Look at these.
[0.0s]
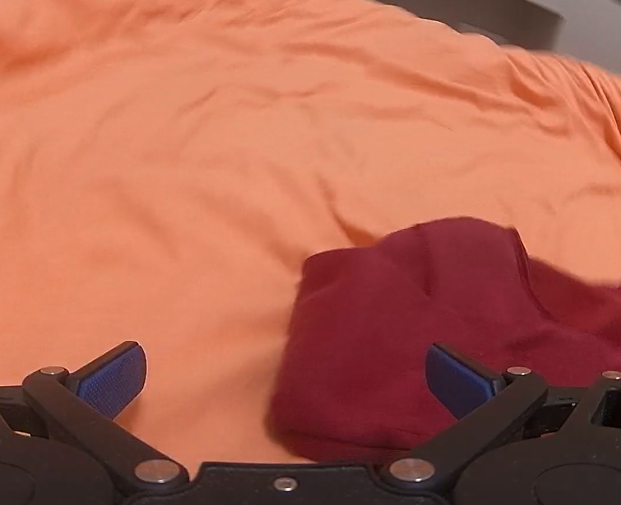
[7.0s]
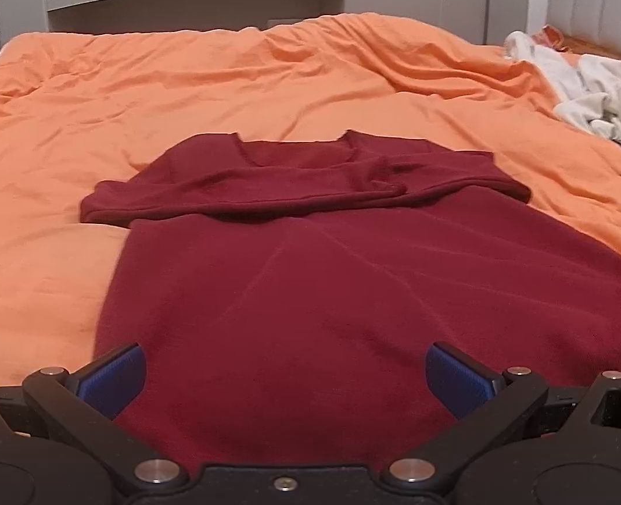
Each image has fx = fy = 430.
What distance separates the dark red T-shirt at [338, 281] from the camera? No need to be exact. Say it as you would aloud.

twenty-five centimetres

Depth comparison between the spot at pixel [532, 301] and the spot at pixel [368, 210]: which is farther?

the spot at pixel [368, 210]

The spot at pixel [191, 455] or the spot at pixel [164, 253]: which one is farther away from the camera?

the spot at pixel [164, 253]

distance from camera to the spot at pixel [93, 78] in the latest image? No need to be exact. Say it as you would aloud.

one hundred one centimetres

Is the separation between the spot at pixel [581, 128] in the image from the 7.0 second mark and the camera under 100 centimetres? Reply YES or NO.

YES

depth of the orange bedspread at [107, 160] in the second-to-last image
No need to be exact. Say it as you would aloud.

thirty-five centimetres

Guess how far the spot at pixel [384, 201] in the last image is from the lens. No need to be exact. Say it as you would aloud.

forty-four centimetres

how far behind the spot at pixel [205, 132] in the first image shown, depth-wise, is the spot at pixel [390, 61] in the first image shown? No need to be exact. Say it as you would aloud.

twenty-nine centimetres

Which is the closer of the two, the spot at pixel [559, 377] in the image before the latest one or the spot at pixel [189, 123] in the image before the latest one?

the spot at pixel [559, 377] in the image before the latest one

